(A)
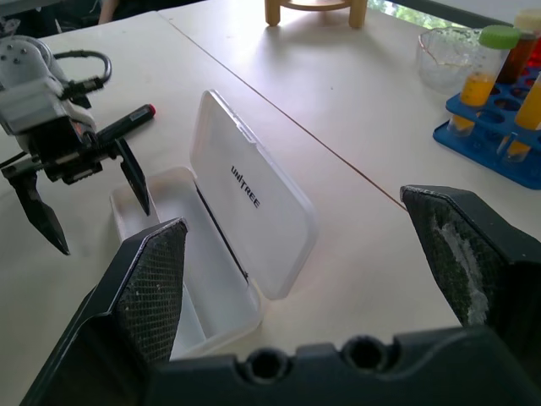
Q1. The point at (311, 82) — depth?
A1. 52cm

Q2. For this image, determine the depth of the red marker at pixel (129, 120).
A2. 42cm

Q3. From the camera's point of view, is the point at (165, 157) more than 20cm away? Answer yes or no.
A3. yes

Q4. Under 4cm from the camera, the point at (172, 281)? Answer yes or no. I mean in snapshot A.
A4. no

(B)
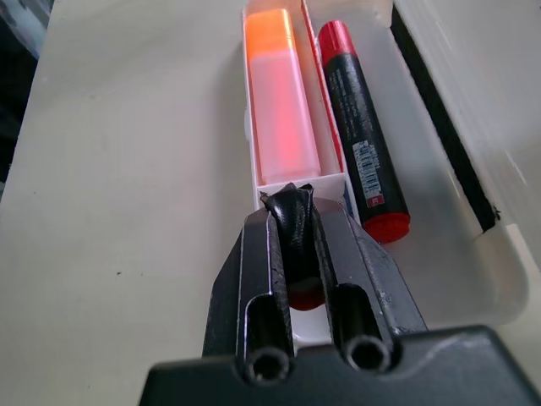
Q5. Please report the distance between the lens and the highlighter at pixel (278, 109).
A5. 15cm

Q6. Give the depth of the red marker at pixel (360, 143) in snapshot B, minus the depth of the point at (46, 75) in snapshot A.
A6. -12cm

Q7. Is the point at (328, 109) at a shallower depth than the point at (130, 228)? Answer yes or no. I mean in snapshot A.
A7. no

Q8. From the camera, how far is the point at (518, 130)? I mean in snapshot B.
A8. 12cm

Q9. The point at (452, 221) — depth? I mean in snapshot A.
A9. 7cm

